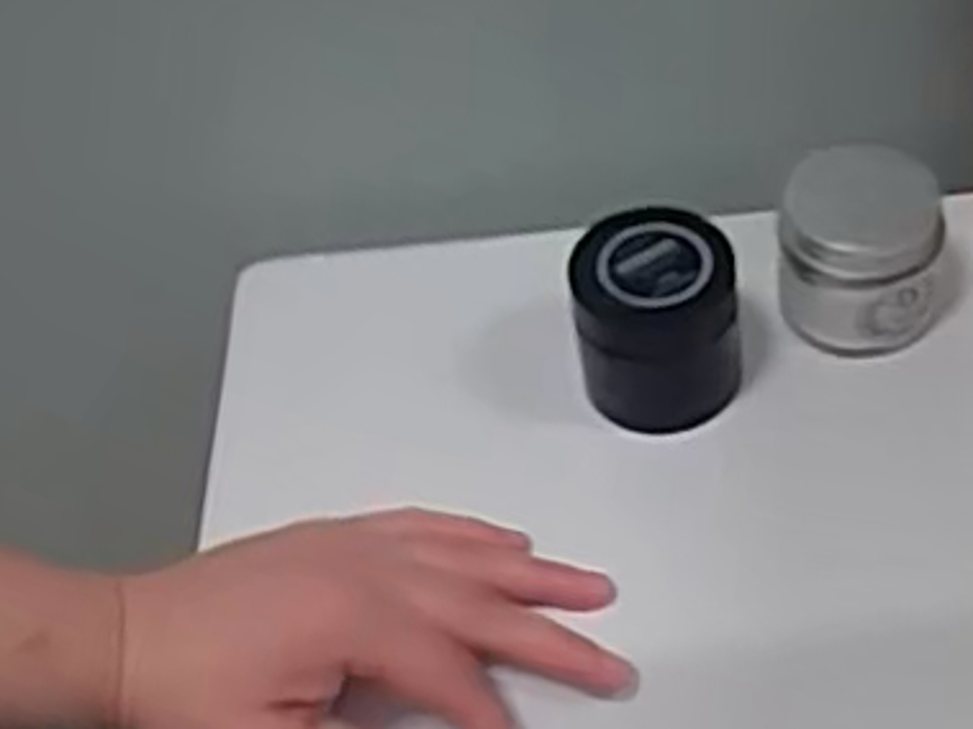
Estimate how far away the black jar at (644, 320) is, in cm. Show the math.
Edge pixels: (655, 206), (655, 435)
Physical size ~ 8.2 cm
Size in the image = 435 - 206 = 229 px
Focal length ~ 1530 px
Distance from the camera = focal length * physical size / size in the image = 1530 * 8.2 / 229 = 54.8 cm
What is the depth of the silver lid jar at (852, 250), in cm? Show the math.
Edge pixels: (862, 144), (862, 356)
Physical size ~ 7.9 cm
Size in the image = 356 - 144 = 212 px
Distance from the camera = focal length * physical size / size in the image = 1530 * 7.9 / 212 = 57.0 cm
